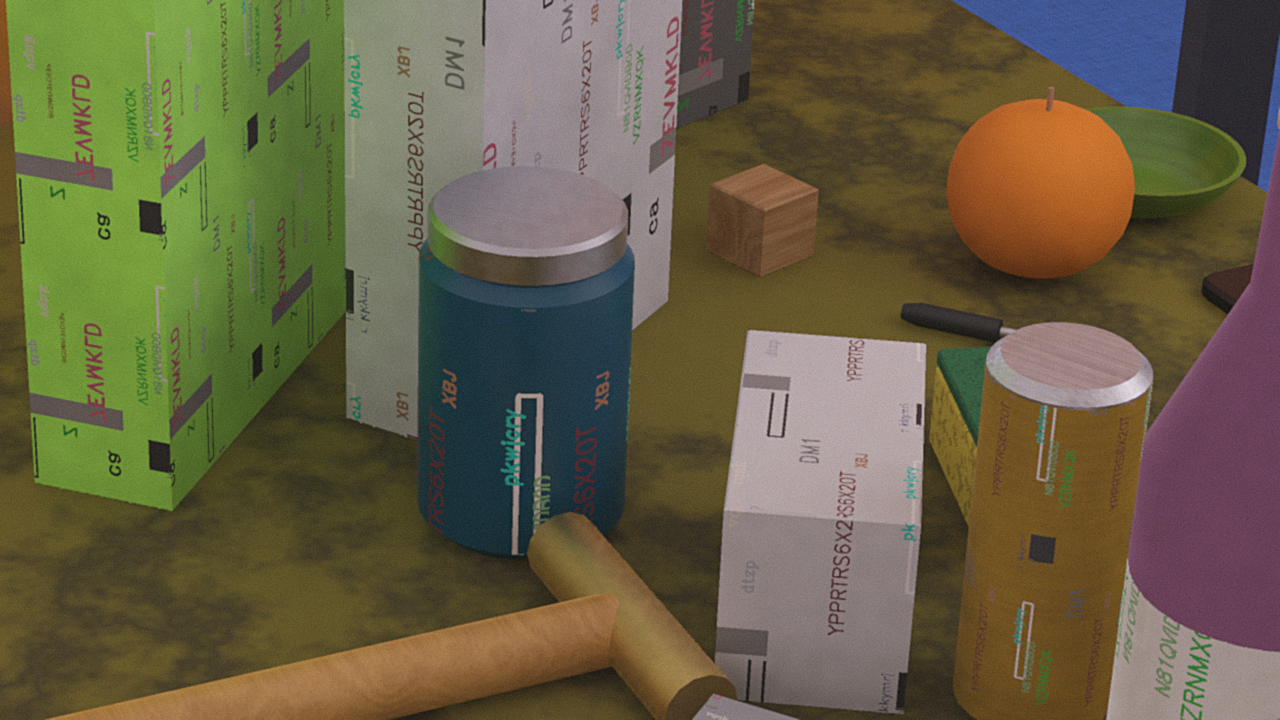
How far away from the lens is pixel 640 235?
1.29 meters

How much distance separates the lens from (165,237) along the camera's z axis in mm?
1120

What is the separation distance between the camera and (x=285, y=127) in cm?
121.1

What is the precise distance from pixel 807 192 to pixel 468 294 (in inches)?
11.42

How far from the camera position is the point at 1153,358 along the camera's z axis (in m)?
1.30

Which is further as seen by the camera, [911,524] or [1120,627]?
[911,524]

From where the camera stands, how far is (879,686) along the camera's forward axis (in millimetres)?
1070

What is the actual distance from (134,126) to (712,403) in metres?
0.27

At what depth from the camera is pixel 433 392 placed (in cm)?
113.0

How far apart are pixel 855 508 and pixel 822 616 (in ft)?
0.13

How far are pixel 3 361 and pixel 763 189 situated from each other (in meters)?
0.33

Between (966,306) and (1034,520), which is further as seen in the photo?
(966,306)

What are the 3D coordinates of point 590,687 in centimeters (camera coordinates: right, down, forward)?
(-1.7, 11.1, 108.2)

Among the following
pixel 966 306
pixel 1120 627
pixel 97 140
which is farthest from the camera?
pixel 966 306

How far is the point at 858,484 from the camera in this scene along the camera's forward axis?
1.06 metres

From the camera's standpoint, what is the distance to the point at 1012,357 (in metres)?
1.02

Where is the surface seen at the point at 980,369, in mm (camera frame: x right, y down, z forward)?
(128, 4, 1205)
